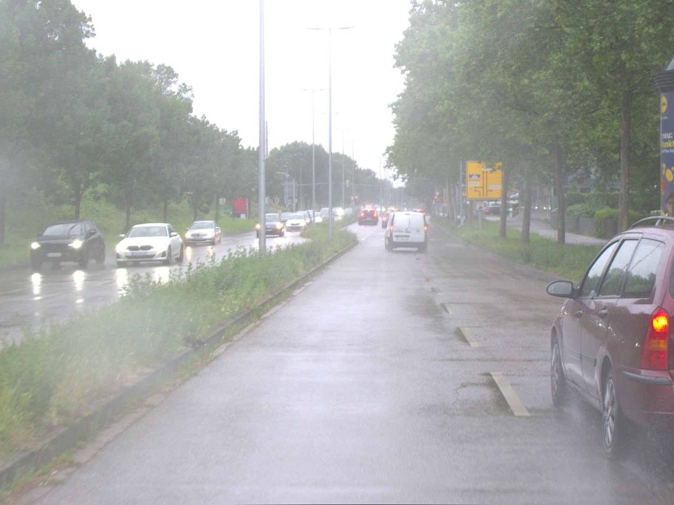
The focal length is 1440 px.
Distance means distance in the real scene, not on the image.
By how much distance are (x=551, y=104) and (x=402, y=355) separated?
115 feet

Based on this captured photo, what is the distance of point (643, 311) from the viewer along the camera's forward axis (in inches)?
340

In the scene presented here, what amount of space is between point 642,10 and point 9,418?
27994mm

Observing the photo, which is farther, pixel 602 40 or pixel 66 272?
pixel 66 272

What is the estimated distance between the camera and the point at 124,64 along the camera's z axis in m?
79.3

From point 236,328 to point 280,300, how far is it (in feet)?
19.3

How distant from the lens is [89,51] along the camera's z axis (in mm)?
62276

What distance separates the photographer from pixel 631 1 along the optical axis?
34.7 meters

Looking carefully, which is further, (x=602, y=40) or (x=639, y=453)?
(x=602, y=40)

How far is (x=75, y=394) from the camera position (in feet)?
32.6

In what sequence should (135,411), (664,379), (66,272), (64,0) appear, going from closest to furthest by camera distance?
1. (664,379)
2. (135,411)
3. (66,272)
4. (64,0)

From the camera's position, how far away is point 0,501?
7233 millimetres

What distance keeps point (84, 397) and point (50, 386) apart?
37.8 inches

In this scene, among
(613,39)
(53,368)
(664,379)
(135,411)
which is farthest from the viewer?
(613,39)

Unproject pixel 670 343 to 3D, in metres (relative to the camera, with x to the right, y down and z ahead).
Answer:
(1.78, 0.48, 7.69)

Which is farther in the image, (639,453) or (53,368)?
(53,368)

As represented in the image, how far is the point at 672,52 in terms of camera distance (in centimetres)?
3397

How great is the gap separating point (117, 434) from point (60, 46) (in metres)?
53.6

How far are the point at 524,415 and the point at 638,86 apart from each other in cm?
2579

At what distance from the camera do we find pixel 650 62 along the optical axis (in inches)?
1340

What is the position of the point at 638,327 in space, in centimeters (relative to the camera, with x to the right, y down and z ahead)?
(167, 41, 796)

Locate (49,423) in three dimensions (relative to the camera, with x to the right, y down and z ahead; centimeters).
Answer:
(-176, 104, 885)

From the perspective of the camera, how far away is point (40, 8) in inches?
2402
